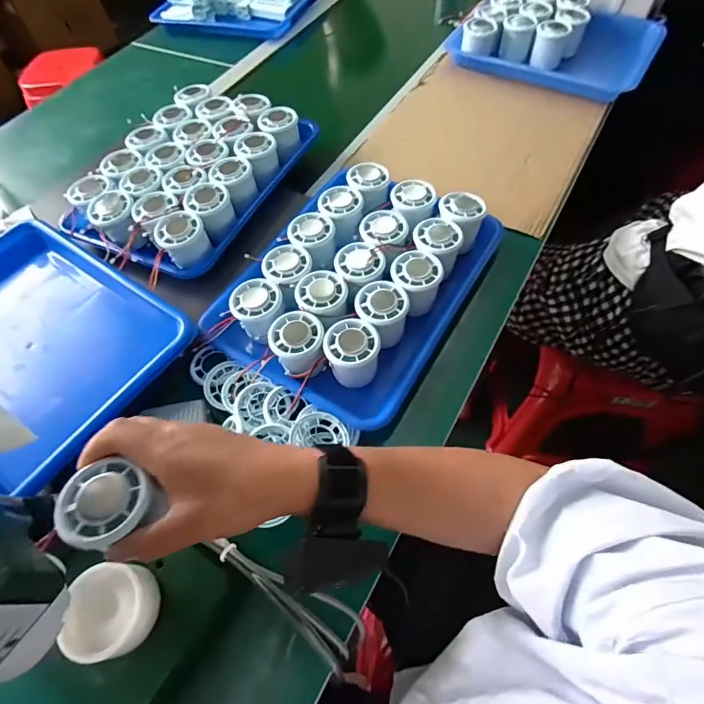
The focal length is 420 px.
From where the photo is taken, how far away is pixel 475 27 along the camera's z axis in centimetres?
73.9

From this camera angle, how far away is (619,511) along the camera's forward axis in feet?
0.912

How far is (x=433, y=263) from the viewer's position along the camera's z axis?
468 mm

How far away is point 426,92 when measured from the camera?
741mm

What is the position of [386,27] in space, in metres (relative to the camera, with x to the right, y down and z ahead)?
(0.149, -1.393, 1.791)

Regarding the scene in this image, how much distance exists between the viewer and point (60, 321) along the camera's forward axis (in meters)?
0.519

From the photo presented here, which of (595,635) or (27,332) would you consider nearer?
(595,635)

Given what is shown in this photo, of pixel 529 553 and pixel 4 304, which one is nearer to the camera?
pixel 529 553

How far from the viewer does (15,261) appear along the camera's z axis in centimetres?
55.9

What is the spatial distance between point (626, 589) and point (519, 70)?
2.602ft

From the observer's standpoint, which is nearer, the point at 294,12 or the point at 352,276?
the point at 352,276

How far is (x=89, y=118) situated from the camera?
82.7 cm

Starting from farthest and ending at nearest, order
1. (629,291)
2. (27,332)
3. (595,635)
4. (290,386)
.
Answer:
(629,291) → (27,332) → (290,386) → (595,635)

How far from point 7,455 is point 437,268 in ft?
1.584

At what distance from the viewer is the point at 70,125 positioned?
2.692ft

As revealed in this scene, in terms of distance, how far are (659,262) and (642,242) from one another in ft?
0.143

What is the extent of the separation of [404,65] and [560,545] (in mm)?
2160

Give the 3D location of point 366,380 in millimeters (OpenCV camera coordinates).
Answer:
(16, 32, 458)

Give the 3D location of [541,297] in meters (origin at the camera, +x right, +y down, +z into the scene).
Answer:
(0.339, -0.097, 0.746)

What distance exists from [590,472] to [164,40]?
120.6cm

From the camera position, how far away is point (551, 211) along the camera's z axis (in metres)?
0.573

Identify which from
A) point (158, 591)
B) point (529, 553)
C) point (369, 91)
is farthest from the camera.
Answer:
point (369, 91)

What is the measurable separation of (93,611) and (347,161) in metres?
0.620
